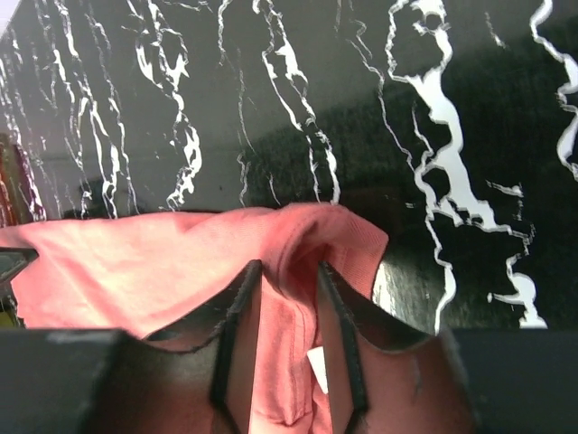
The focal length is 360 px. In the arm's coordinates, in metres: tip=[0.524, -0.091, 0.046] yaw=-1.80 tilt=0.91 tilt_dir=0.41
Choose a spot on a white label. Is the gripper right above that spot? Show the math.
White label: at (318, 371)
Where the gripper would land: (288, 266)
Error right in the image ≈ -0.001 m
Error up in the image ≈ -0.063 m
Image right, in the arm's axes = (cos(yaw), sin(yaw)) = (cos(-1.80), sin(-1.80)) = (-0.227, -0.974)
Image up, in the arm's axes = (-sin(yaw), cos(yaw)) = (0.974, -0.227)
Move = error right × image right + error up × image up = -0.001 × (-0.227, -0.974) + (-0.063) × (0.974, -0.227) = (-0.061, 0.015) m
New position = tip + move = (0.524, -0.091) + (-0.061, 0.015) = (0.463, -0.076) m
Distance to move = √((-0.061)² + 0.015²) = 0.063 m
Lined up (within 0.02 m)? 0.063 ≥ 0.02, so no
